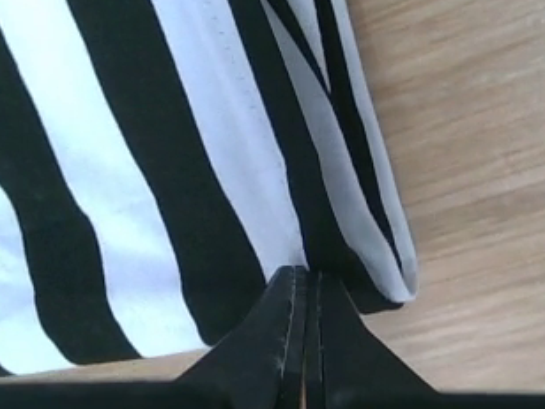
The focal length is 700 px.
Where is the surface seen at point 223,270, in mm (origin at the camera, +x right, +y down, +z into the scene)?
(-12, 16, 170)

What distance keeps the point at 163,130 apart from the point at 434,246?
0.069m

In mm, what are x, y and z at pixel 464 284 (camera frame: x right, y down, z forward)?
(46, 19, 164)

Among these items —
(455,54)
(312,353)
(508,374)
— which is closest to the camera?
(312,353)

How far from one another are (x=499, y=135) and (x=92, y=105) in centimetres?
9.4

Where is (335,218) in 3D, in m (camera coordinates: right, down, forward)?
(0.014, 0.003, 0.156)

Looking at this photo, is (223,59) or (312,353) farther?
(223,59)

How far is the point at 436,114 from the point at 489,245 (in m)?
0.034

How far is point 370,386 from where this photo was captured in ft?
0.277

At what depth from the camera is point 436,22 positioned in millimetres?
147

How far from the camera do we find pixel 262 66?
0.152 m

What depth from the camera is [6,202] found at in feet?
0.598

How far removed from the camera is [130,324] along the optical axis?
0.182 meters

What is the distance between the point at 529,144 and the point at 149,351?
0.354 ft

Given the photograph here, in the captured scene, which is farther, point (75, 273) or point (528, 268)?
point (75, 273)

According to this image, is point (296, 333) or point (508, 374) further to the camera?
point (508, 374)

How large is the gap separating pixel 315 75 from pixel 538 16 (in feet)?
0.159

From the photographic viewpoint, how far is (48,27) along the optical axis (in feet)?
0.534

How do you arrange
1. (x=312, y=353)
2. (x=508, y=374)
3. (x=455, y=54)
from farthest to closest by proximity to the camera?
(x=508, y=374) → (x=455, y=54) → (x=312, y=353)

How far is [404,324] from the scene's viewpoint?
0.562ft

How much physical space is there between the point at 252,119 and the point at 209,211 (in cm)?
2.6

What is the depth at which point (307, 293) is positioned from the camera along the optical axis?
129 mm

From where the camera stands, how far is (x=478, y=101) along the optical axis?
0.492 ft
